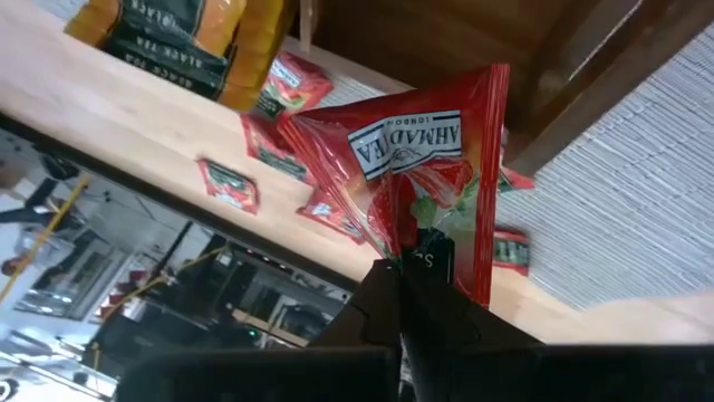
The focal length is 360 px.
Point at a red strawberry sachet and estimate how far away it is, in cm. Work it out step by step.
Location: (397, 151)
Endpoints: (310, 169), (496, 185)
Apparent span = √((496 − 310)² + (185 − 169)²) = 187 px
Actual span ≈ 5.0 cm
Distance = focal length × actual span / apparent span = 360 × 5.0 / 187 = 9.6 cm
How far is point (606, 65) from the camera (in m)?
0.073
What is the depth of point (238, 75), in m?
0.113
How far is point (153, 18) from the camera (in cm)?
11.0
